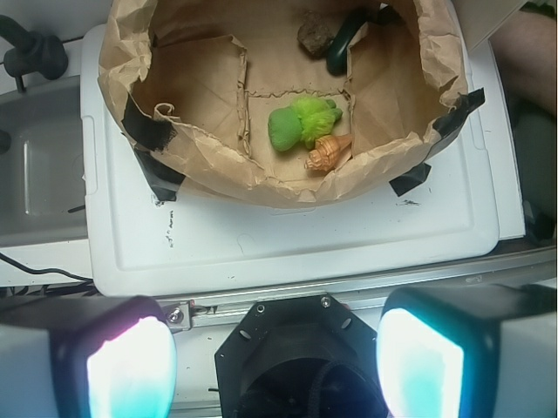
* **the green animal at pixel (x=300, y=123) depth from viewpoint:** 25.9cm
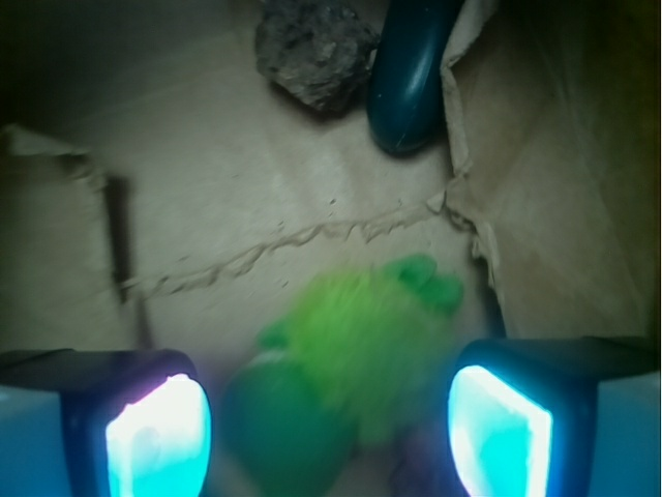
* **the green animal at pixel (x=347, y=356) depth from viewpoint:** 7.8cm
